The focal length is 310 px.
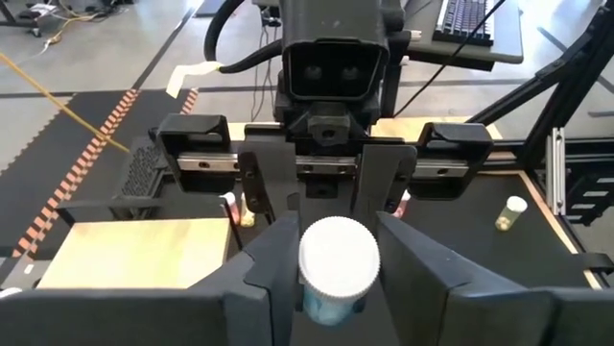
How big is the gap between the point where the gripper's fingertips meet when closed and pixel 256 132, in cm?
8.7

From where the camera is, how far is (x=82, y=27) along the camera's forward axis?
331.0 centimetres

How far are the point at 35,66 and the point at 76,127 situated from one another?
1.221m

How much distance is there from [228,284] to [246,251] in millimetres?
15

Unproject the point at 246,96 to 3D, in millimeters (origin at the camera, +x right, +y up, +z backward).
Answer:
(-480, 603, -2356)

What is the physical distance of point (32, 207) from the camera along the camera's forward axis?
5.464 ft

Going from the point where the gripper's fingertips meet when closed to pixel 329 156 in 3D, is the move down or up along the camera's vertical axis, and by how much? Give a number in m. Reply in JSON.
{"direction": "up", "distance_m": 0.031}

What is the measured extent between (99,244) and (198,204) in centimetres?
22.4

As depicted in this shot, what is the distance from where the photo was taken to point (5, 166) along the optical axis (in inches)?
74.25

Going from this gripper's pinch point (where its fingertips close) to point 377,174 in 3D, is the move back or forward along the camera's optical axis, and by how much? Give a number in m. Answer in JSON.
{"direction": "forward", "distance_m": 0.052}

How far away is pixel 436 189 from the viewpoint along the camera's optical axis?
208 mm

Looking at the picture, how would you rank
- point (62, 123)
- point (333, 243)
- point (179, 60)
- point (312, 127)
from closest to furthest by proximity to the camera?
point (333, 243) < point (312, 127) < point (62, 123) < point (179, 60)

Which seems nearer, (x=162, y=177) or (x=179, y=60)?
(x=162, y=177)

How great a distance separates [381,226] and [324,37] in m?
0.090

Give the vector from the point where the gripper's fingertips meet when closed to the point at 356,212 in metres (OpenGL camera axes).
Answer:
(0.014, 0.000, -0.050)

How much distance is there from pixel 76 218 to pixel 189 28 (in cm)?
339.9

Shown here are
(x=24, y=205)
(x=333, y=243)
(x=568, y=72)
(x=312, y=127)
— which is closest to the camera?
(x=333, y=243)

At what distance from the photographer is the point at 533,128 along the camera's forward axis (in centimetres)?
55.6

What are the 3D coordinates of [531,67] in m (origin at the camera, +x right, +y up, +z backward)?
(1.810, 0.880, -2.498)

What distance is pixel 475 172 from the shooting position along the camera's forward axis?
0.188m

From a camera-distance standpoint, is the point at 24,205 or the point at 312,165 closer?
the point at 312,165

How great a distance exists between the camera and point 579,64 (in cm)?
45.4

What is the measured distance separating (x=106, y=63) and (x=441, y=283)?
341.5 centimetres

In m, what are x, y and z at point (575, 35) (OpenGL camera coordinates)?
(2.442, 1.294, -2.826)

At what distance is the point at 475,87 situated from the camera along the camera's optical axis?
233.5cm

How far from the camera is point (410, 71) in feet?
8.086

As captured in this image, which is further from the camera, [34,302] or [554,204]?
[554,204]
